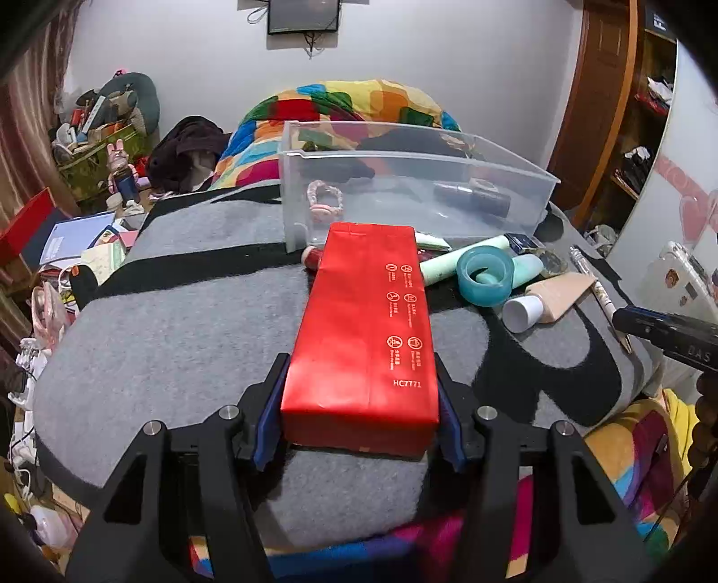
<question>Where in the image do you see a red box, and how far from the camera (in inches)?</question>
<answer>column 367, row 323, 4.4 inches</answer>
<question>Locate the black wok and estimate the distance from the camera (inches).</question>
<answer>I don't see the black wok anywhere in the frame.</answer>
<question>At which pixel can you see the teal tape roll, and how far away, in inches?</question>
<answer>column 486, row 276, 6.8 inches</answer>
<question>Looking at this photo, what's the depth of the dark tube seen at column 471, row 196 (inches)? Reply in plain English.</question>
<answer>8.0 inches from the camera.</answer>
